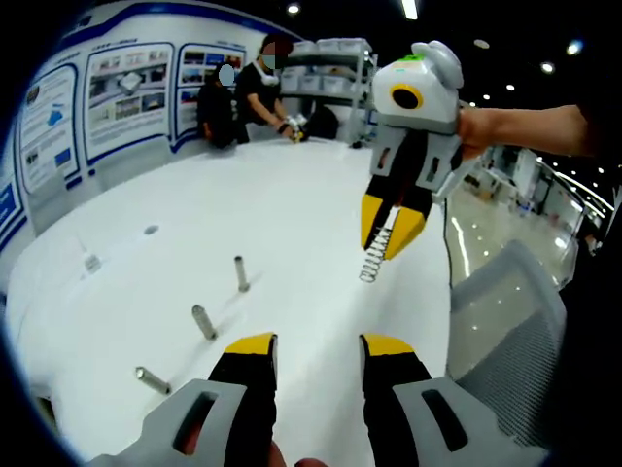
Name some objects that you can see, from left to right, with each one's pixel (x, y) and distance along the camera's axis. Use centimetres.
metal cylindrical pin: [199, 314]; 17.7 cm
metal cylindrical pin: [243, 284]; 26.9 cm
white storage bin: [290, 81]; 211.2 cm
white storage bin: [308, 83]; 204.8 cm
white storage bin: [337, 85]; 191.9 cm

